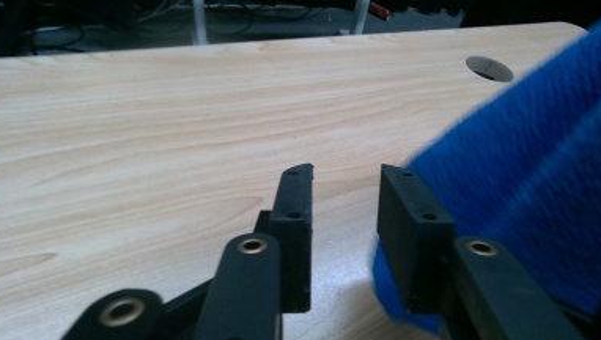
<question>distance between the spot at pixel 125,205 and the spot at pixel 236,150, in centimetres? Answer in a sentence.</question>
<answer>I'd say 7.0 cm.</answer>
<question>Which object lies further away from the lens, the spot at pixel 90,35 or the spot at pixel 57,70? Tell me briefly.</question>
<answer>The spot at pixel 90,35, I'd say.</answer>
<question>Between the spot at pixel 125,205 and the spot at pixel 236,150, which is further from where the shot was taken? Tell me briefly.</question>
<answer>The spot at pixel 236,150, by depth.</answer>
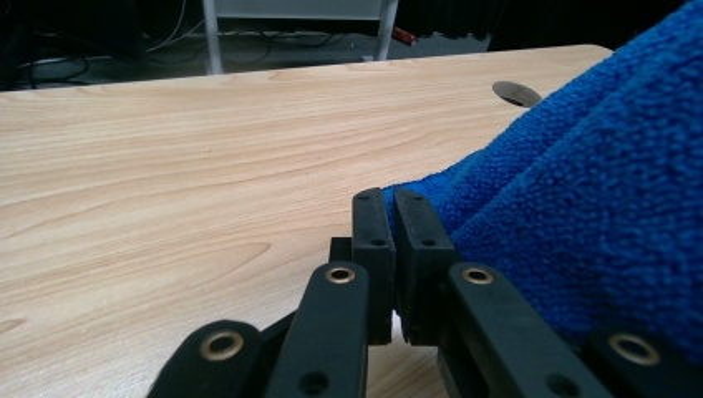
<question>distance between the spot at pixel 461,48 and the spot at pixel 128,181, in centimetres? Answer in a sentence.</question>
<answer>I'd say 235.9 cm.</answer>
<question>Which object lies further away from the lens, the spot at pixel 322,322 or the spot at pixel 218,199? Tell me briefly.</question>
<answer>The spot at pixel 218,199, I'd say.</answer>
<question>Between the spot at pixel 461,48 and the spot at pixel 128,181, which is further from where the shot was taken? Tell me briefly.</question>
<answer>The spot at pixel 461,48, by depth.</answer>
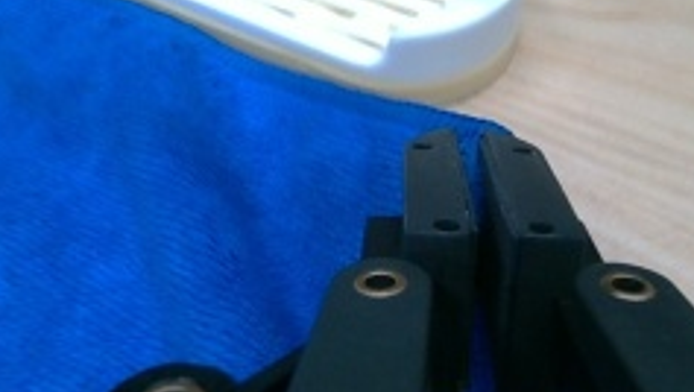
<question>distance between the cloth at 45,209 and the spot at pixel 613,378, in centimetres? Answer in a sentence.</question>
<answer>I'd say 14.8 cm.</answer>
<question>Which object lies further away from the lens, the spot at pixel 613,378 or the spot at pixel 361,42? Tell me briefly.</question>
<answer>The spot at pixel 361,42, I'd say.</answer>
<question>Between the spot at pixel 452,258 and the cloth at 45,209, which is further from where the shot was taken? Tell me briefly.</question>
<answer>The cloth at 45,209, by depth.</answer>
